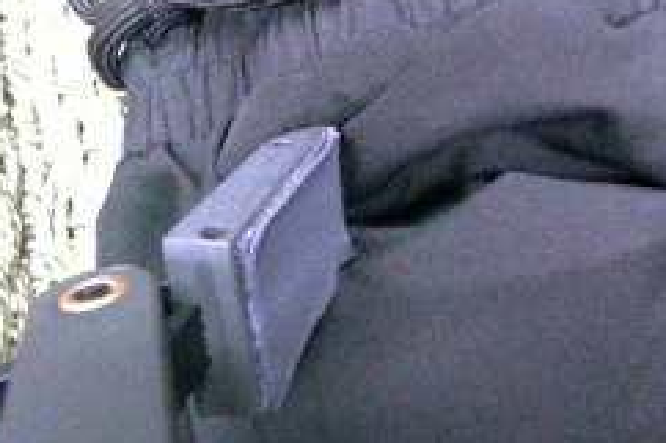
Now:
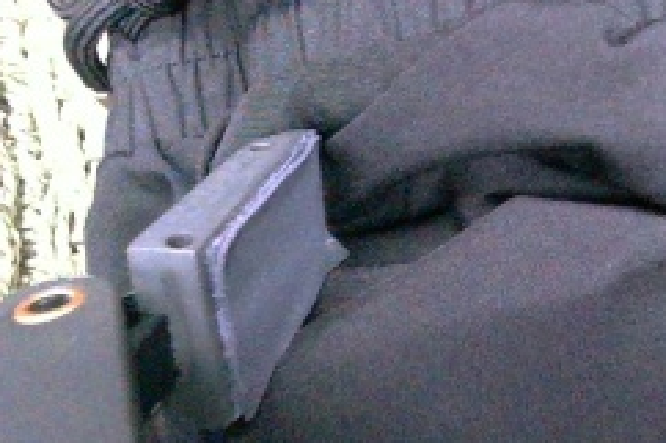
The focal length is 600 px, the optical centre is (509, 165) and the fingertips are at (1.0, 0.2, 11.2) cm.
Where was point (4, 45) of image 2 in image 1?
[9, 42]
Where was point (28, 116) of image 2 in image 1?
[31, 109]
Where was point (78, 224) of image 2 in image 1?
[78, 211]
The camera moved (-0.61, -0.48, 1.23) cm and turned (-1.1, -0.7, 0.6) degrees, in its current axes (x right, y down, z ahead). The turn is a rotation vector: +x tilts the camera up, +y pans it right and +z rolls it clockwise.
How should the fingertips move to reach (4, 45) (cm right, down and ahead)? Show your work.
Match in image 1: (9, 42)
Lens distortion: small
Corrected for the turn = (9, 42) rotated by (1.1, 0.7, -0.6) degrees = (18, 36)
Shift in x = 18 - 4 = 14 px
Pixels from centre = 18 - 509 = -491 px
Depth = (focal length × move right - pixels from centre × move ahead) / shift = (600 × (-0.61) - (-491) × 1.23) / 14 = (-366 - (-603.93)) / 14 = 237.93 / 14 = 17.0 cm
Right of the camera ≈ -14.5 cm
Down from the camera ≈ -3.5 cm
Offset = (right, down, depth) - fingertips = (-14.5, -3.5, 17.0) - (1.0, 0.2, 11.2) = (-15.5, -3.7, 5.8) cm
Between the fingers? no
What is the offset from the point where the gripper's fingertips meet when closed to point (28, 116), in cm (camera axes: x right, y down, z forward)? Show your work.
Match in image 1: (31, 109)
Lens distortion: small
Corrected for the turn = (31, 109) rotated by (1.1, 0.7, -0.6) degrees = (41, 103)
Shift in x = 41 - 28 = 13 px
Pixels from centre = 41 - 509 = -468 px
Depth = (focal length × move right - pixels from centre × move ahead) / shift = (600 × (-0.61) - (-468) × 1.23) / 13 = (-366 - (-575.64)) / 13 = 209.64 / 13 = 16.1 cm
Right of the camera = (x - centre x) × depth / focal length = (28 - 509) × 16.1 / 600 = -12.9 cm
Down from the camera = (y - centre y) × depth / focal length = (116 - 165) × 16.1 / 600 = -1.3 cm
Offset = (right, down, depth) - fingertips = (-12.9, -1.3, 16.1) - (1.0, 0.2, 11.2) = (-13.9, -1.5, 4.9) cm
Between the fingers? no
